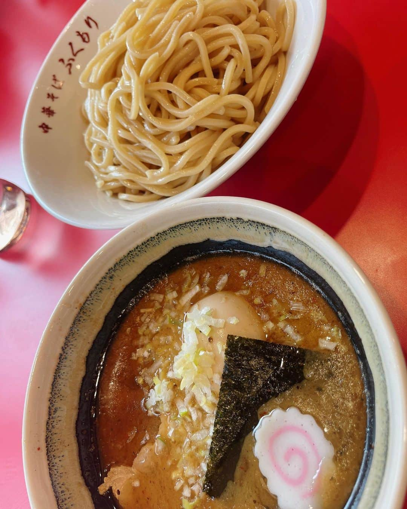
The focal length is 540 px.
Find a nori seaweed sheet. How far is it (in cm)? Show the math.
Pixel: (246, 397)
Opposite edges: (205, 491), (272, 344)
Apparent size = √((272 - 205)² + (491 - 344)²) = 162 px
True size ≈ 8.1 cm
Depth = focal length × true size / apparent size = 540 × 8.1 / 162 = 27.0 cm
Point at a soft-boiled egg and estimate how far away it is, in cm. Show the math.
Pixel: (233, 323)
Opposite edges: (213, 372), (238, 296)
Apparent size = √((238 - 213)² + (372 - 296)²) = 80 px
True size ≈ 4.2 cm
Depth = focal length × true size / apparent size = 540 × 4.2 / 80 = 28.4 cm
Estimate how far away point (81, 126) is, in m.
0.403
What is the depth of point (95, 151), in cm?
38.6
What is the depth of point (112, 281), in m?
0.286
